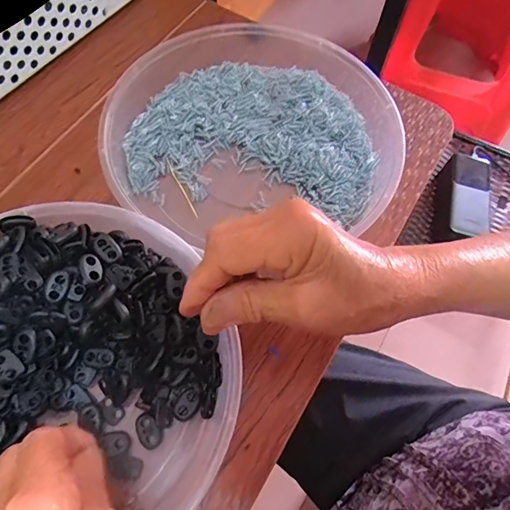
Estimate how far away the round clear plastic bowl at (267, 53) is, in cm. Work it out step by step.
Edge pixels: (97, 138), (404, 138)
Physical size ≈ 25.9 cm
Apparent size = 404 - 97 = 307 px
Focal length ≈ 430 px
Distance from the camera = focal length · physical size / apparent size = 430 · 25.9 / 307 = 36.3 cm
